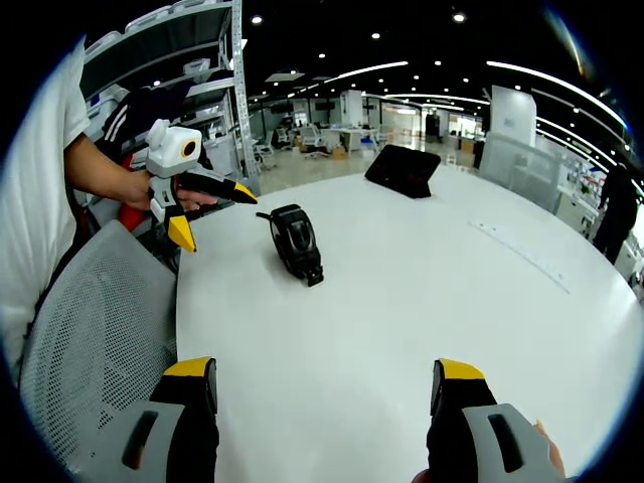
Estimate the camera's range to the tape measure. Give it in millimeters. Leave out the unit. (Use "n/a" if it's out of view.) -> 268
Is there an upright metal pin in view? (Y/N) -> N
